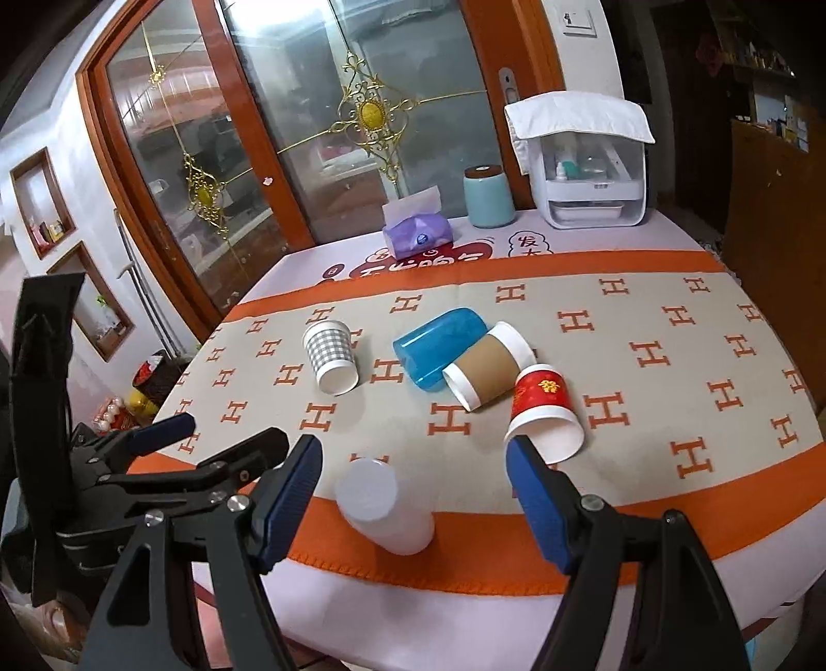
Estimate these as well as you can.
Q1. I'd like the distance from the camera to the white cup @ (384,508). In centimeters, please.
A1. The depth is 19.3 cm.

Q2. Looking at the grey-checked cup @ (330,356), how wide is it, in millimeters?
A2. Around 57 mm, I'd say.

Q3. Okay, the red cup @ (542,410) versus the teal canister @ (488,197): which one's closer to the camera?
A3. The red cup is closer to the camera.

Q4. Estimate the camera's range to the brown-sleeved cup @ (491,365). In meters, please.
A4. Estimated at 0.307 m.

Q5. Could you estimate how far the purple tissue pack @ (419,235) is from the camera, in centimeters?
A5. It's about 62.7 cm away.

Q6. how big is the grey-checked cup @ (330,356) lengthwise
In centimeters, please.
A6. close to 10.4 cm

